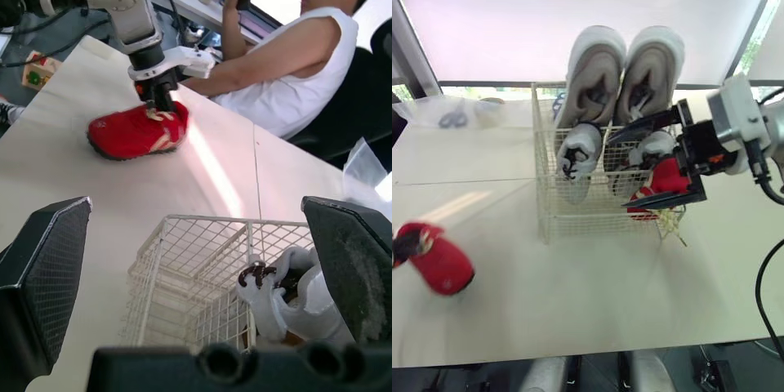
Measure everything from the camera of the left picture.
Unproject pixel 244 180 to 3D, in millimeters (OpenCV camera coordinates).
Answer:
(80, -27, 542)

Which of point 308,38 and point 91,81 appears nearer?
point 91,81

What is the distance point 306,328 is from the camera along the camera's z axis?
18.8cm

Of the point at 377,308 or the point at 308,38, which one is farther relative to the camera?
the point at 308,38

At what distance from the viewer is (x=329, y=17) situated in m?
0.80

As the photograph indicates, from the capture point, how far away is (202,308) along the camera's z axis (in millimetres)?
355

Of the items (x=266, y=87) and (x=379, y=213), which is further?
(x=266, y=87)

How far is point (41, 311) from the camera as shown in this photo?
6.3 centimetres

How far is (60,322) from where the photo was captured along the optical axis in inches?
2.87

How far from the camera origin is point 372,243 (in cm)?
7.0

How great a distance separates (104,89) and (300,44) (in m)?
0.54

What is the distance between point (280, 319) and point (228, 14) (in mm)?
949

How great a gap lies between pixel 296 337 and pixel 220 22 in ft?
3.44

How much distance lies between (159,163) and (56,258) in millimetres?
398

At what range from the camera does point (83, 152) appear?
40.6 cm

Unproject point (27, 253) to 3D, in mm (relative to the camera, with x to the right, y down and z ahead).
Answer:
(-35, 12, 63)

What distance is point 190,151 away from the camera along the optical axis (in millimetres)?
518

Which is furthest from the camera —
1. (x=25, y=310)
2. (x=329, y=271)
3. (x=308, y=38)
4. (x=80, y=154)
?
(x=308, y=38)

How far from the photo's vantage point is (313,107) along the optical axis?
91.9cm

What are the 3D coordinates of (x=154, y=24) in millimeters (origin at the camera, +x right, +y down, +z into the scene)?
(-49, -203, 372)

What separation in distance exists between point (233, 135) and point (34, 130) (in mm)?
356

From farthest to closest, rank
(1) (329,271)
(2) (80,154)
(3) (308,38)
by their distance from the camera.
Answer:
1. (3) (308,38)
2. (2) (80,154)
3. (1) (329,271)

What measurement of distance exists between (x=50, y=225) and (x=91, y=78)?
1.618ft
